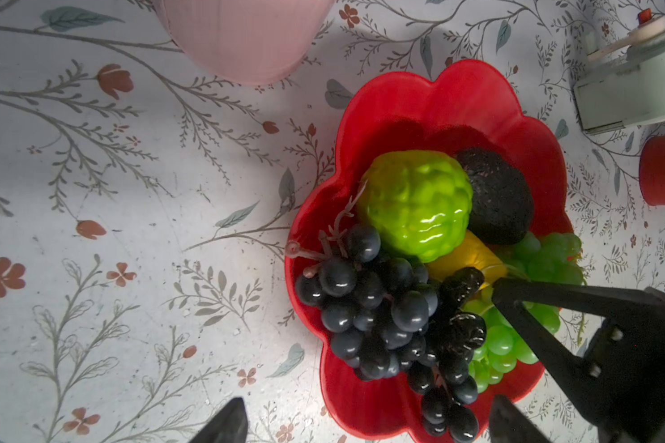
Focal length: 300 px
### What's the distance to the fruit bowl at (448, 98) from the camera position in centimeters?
21.4 cm.

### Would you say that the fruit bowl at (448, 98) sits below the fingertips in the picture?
No.

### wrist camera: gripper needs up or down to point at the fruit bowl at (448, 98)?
Up.

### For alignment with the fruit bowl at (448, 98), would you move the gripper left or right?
Right.

